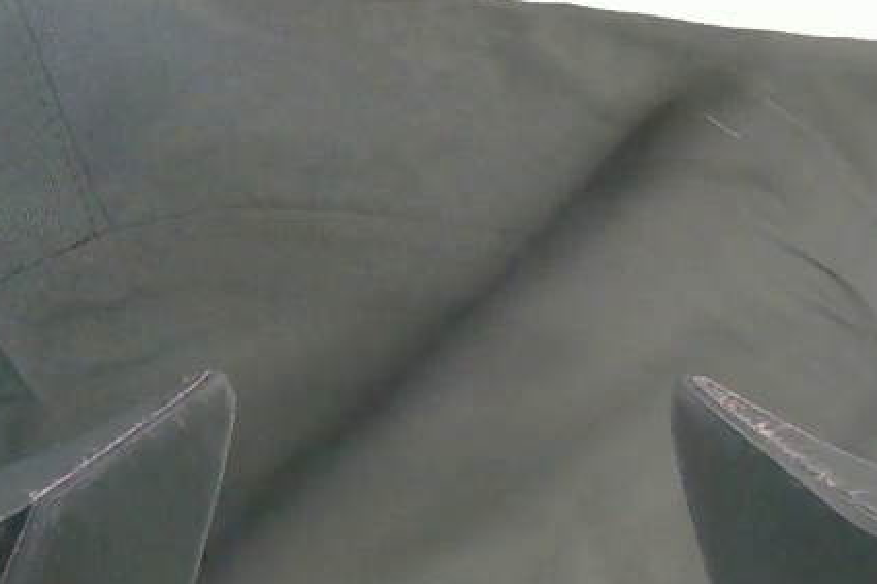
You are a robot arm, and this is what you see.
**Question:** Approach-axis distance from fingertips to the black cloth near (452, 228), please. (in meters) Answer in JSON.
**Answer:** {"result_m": 0.078}

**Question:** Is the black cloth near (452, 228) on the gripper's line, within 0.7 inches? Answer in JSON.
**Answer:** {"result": false}

